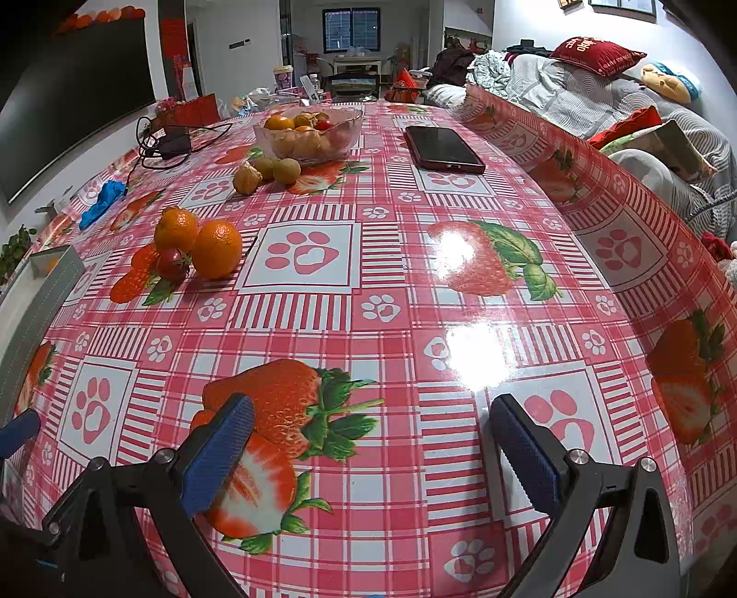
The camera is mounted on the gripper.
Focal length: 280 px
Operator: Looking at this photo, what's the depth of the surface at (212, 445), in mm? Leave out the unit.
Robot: 72
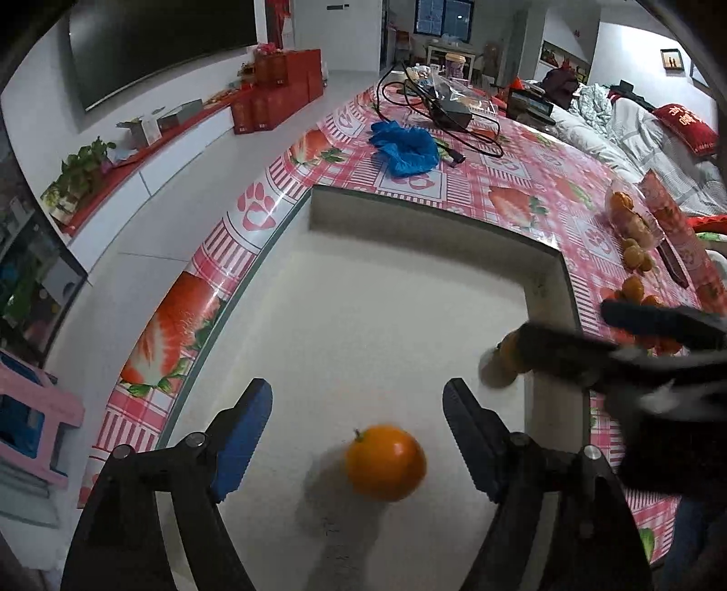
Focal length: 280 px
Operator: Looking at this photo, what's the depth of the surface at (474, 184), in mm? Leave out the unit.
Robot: 278
